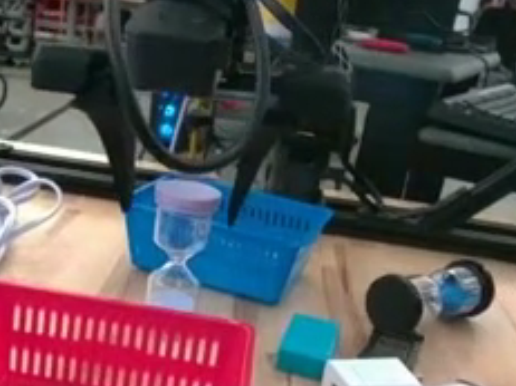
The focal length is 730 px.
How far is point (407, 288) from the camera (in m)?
0.51
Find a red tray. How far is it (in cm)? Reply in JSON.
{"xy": [50, 378], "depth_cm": 41.5}
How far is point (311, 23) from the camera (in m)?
0.65
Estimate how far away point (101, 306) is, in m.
0.40
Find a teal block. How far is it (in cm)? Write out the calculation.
Location: (313, 333)
Endpoints: (281, 338), (333, 352)
Span in the image = sqrt((333 - 281)**2 + (352 - 338)**2) = 54 px
True span ~ 3.4 cm
Depth = focal length * true span / span in the image = 730 * 3.4 / 54 = 46.0 cm
